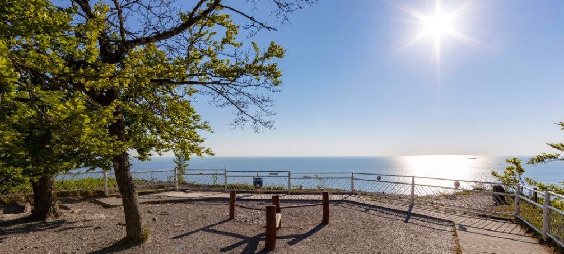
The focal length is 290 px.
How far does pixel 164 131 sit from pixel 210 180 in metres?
7.97

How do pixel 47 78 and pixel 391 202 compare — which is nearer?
pixel 47 78

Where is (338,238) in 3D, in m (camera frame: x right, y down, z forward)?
(1.36, 2.73, 7.24)

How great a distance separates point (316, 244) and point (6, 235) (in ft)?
25.7

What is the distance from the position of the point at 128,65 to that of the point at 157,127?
3.32 m

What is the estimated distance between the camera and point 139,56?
4.83 m

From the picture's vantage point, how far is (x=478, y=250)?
6.19 metres

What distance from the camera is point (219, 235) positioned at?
738 centimetres

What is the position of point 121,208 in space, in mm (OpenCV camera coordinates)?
(-5944, 3006, 10442)

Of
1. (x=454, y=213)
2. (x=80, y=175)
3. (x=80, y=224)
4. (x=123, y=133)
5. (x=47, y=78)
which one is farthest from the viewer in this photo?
(x=80, y=175)

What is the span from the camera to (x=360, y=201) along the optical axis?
462 inches

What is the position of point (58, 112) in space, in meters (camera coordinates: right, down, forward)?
(-2.30, -0.15, 2.84)

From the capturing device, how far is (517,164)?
1368 centimetres

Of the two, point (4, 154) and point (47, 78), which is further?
point (4, 154)

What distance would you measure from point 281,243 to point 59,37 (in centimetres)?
579

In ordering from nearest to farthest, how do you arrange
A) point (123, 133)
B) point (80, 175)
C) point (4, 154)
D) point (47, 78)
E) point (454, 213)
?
point (47, 78)
point (4, 154)
point (123, 133)
point (454, 213)
point (80, 175)

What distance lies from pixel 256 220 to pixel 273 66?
4756 millimetres

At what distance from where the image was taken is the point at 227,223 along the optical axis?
856 cm

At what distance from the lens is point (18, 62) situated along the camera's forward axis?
9.95ft

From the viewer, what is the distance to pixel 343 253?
20.3ft

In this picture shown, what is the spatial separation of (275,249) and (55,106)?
16.5 ft

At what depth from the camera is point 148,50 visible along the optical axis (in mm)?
5193

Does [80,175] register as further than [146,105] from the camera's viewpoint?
Yes
